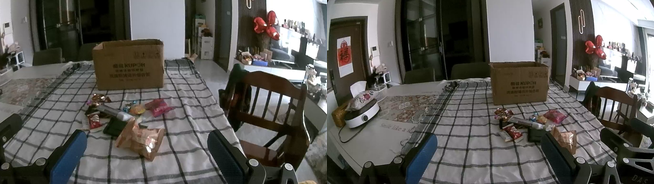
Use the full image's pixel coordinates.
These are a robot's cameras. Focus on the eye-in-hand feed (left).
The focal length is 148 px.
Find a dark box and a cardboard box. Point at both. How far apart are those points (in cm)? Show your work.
Dark box: pixel (116, 126), depth ≈ 31.9 cm
Cardboard box: pixel (129, 65), depth ≈ 47.0 cm
Difference in the image plane ≈ 15.8 cm
Depth difference = 47.0 - 31.9 = 15.1 cm
Total distance = sqrt(difference in the image plane^2 + depth difference^2) = sqrt(15.8^2 + 15.1^2) = 21.9 cm
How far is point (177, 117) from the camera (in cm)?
35.5
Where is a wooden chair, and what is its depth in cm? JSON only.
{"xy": [272, 83], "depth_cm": 42.3}
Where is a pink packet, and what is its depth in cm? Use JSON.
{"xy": [158, 107], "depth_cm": 36.5}
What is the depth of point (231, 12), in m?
2.21
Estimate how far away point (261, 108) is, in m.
1.51
